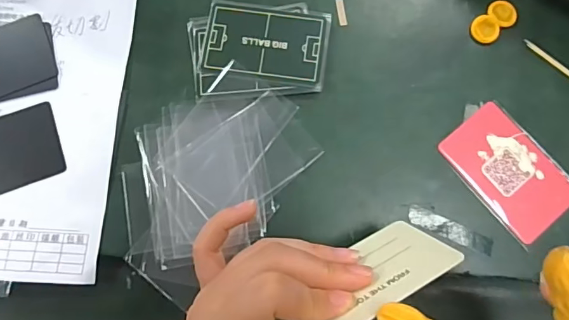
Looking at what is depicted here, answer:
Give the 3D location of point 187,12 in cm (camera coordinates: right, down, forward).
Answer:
(-7.2, -11.0, 32.9)

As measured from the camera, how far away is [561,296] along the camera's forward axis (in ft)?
0.570

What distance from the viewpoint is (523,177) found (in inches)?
12.04

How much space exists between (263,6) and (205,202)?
0.147 meters

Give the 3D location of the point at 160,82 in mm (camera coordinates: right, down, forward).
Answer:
(-88, -57, 321)

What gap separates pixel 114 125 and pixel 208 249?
12.1 cm

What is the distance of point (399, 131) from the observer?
0.315 metres

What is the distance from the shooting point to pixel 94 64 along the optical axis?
0.325 meters

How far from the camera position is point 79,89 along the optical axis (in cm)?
32.2

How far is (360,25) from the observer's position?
0.327 meters

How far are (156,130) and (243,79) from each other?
7.0cm

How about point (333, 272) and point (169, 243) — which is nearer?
point (333, 272)

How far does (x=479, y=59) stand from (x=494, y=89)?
0.024 metres

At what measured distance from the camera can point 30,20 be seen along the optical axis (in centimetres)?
33.0

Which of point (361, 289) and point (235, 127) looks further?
point (235, 127)

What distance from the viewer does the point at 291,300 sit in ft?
0.656

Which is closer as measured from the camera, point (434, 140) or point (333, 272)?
point (333, 272)

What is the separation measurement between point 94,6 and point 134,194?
0.147 m

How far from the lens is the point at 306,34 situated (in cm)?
31.9

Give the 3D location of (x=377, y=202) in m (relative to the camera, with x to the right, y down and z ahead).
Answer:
(0.062, 0.027, 0.306)

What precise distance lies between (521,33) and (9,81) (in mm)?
373
